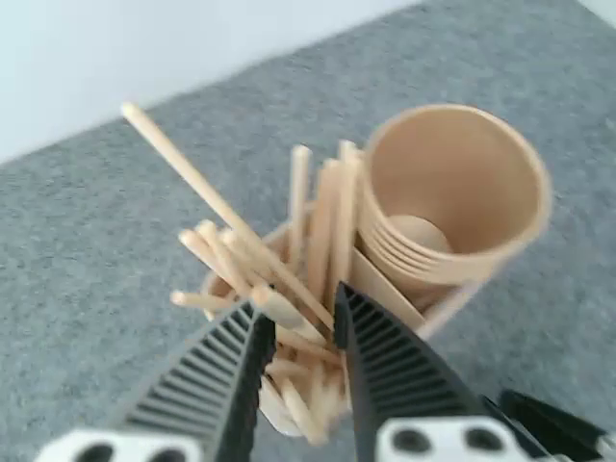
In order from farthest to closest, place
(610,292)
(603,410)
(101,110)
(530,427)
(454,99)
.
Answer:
(454,99), (101,110), (610,292), (603,410), (530,427)

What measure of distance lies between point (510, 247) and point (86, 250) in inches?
12.19

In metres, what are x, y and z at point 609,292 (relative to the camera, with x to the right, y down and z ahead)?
(0.251, 0.049, 0.360)

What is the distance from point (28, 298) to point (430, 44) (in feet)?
1.552

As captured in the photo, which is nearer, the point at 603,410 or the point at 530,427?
the point at 530,427

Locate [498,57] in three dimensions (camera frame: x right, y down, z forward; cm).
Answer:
(21.9, -20.0, 49.8)

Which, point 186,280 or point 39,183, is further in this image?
point 39,183

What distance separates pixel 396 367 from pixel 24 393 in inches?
11.70

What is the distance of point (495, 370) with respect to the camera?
323mm

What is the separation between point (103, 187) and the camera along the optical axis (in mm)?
376

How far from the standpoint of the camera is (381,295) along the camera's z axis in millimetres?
198

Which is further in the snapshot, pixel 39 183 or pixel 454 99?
pixel 454 99

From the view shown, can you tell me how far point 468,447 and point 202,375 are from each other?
0.053m

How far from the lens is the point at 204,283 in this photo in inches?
13.34

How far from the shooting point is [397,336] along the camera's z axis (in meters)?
0.107

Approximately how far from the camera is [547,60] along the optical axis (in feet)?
1.647

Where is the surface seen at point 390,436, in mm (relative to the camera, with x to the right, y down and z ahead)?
(14, 34, 74)

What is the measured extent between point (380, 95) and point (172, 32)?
211mm

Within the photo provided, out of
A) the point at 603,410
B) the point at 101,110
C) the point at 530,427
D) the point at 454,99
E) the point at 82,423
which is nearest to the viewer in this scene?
the point at 530,427

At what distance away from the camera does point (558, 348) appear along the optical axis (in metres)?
0.334

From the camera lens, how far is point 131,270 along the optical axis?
34.0 centimetres

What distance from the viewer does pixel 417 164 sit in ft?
0.722

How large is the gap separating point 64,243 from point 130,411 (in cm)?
31.1
